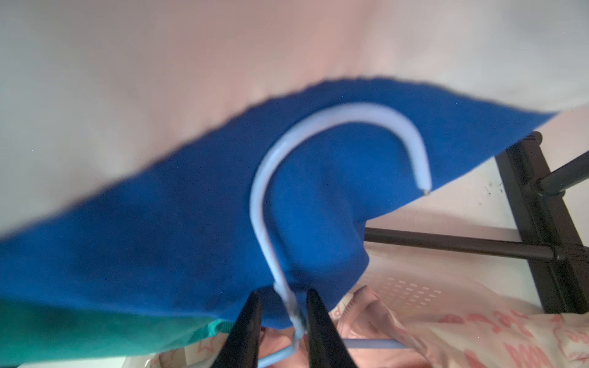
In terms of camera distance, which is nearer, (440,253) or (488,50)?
(488,50)

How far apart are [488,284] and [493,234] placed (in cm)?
6.7

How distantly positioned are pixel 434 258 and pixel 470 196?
0.364 ft

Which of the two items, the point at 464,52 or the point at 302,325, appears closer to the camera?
the point at 464,52

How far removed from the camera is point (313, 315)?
0.07m

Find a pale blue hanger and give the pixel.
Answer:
(258, 191)

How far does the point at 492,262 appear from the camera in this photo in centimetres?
27.3

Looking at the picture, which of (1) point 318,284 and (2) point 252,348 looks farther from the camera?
(1) point 318,284

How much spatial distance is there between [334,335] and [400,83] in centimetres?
7.1

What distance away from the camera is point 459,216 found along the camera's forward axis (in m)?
0.30

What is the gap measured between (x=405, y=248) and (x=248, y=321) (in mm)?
301

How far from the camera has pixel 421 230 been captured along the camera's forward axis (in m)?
0.31

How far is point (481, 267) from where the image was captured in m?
0.27

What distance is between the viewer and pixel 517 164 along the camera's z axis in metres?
0.30

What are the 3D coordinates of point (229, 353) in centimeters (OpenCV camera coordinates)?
(-1.6, 4.7, 6.1)

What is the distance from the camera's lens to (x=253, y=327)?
7.3 centimetres

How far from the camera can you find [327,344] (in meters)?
0.06

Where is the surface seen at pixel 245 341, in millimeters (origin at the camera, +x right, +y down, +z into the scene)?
(-12, 47, 65)
